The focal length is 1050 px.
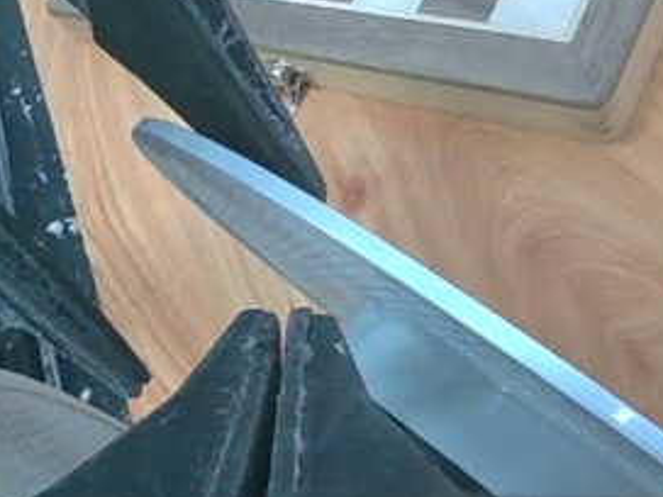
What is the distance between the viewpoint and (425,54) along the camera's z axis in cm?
38.1

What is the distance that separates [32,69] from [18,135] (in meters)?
0.04

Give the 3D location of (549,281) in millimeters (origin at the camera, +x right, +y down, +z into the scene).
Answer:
(72, 11, 347)

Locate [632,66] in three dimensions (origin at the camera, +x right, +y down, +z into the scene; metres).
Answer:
(0.101, -0.061, 0.350)

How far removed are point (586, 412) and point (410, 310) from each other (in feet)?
0.10

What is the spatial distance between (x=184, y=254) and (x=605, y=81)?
0.18 metres

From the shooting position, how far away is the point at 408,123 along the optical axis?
402 mm

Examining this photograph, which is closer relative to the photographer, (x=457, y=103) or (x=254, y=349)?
(x=254, y=349)

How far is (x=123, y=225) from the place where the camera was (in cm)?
44.8

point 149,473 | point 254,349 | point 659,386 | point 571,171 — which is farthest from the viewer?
point 571,171

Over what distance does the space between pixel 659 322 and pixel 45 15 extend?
0.36m

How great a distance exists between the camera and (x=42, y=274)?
154mm

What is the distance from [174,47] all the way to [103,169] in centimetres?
31.1

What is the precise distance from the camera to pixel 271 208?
15.8 centimetres

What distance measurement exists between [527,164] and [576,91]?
36 mm

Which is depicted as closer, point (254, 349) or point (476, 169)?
point (254, 349)

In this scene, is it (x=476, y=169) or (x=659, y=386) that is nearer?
(x=659, y=386)

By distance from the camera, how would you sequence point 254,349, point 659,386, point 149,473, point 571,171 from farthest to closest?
point 571,171, point 659,386, point 254,349, point 149,473

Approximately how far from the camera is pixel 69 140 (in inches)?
19.22

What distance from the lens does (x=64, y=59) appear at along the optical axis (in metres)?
0.52

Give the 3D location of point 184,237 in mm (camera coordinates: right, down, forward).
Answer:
(-61, -5, 429)

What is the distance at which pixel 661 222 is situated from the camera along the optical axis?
13.35 inches

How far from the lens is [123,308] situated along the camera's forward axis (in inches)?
16.81
